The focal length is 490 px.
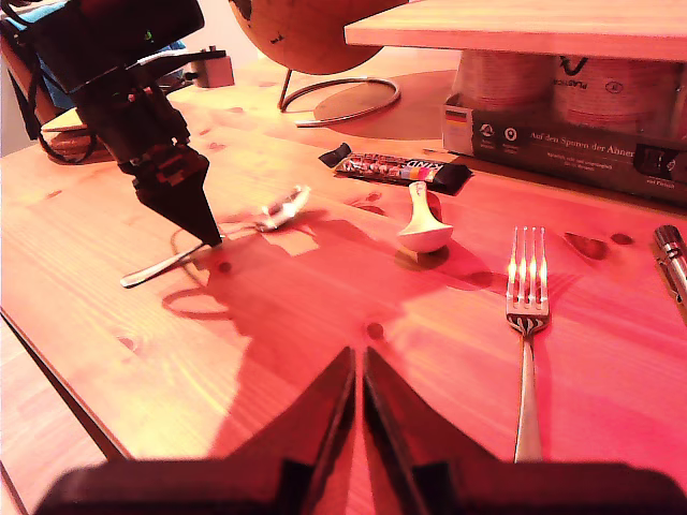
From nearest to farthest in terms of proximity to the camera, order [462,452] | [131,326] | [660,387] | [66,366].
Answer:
[462,452], [660,387], [66,366], [131,326]

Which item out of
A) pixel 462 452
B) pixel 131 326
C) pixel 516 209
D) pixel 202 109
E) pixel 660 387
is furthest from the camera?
pixel 202 109

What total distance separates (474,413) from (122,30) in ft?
1.129

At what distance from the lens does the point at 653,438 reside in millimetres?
248

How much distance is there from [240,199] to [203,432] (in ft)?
0.997

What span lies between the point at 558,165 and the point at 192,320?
0.357m

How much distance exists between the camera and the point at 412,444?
0.083 m

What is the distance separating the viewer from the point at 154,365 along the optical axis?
346mm

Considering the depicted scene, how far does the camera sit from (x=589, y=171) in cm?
44.3

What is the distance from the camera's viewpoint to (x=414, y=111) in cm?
68.8

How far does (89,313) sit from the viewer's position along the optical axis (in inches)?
16.07

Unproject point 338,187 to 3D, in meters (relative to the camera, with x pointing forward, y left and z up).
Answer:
(0.527, 0.012, 0.076)

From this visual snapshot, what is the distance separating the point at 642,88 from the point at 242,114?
1.910 ft

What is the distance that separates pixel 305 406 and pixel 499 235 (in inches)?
13.55

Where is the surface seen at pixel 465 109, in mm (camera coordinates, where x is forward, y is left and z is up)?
(513, -121, 155)

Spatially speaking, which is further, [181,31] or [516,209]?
[516,209]

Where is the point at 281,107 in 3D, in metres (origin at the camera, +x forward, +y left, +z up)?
(0.785, 0.109, 0.241)

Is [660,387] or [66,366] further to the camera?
[66,366]

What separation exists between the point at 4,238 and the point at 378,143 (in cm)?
44.6

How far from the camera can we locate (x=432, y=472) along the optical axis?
0.063 metres

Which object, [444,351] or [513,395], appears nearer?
[513,395]

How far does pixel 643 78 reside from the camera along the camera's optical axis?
15.30 inches

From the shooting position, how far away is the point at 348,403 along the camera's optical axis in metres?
0.105
